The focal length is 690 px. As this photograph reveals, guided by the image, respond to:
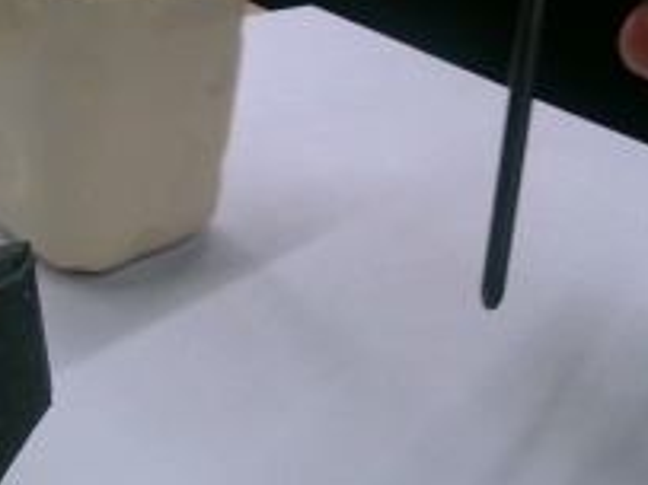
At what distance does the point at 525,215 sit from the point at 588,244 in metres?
0.035

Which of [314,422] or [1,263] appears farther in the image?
[314,422]

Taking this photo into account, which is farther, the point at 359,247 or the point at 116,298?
the point at 359,247

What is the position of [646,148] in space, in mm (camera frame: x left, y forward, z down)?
(-222, 479, -64)

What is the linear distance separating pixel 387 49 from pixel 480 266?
28.7 cm

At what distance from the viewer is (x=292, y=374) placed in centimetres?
23.8

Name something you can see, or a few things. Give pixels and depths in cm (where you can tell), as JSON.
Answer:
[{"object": "cup", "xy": [94, 81], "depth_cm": 21.0}, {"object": "brush handle", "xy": [509, 148]}]

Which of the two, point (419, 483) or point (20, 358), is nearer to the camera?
point (20, 358)

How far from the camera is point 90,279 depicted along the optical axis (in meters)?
0.258

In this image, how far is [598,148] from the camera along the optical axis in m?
0.462

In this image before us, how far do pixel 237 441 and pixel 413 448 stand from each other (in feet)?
0.186

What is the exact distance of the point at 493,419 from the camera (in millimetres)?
241

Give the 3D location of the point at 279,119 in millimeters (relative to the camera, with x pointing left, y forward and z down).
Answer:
(26, 409, -72)

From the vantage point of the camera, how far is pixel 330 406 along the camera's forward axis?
23.0cm

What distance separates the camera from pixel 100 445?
0.654 ft

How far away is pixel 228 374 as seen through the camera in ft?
0.762

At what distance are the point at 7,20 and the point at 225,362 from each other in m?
0.129

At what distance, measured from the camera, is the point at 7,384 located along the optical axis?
0.274ft
